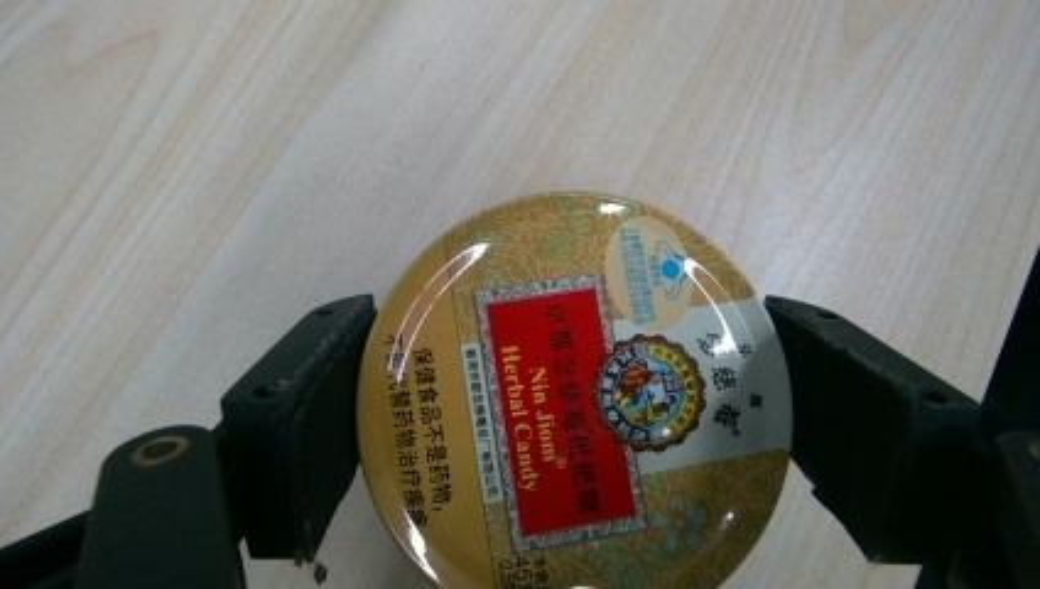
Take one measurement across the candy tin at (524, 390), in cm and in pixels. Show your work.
Real span ≈ 6.2 cm
Edge pixels: (361, 390), (788, 390)
Span in the image = 788 − 361 = 427 px
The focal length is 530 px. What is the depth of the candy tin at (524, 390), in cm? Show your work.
Depth = focal length × real span / span in the image = 530 × 6.2 / 427 = 7.7 cm
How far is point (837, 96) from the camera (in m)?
0.150
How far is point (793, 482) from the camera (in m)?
0.131
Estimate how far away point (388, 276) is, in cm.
13.4
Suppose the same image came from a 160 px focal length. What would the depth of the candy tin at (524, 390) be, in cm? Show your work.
Depth = focal length × real span / span in the image = 160 × 6.2 / 427 = 2.3 cm
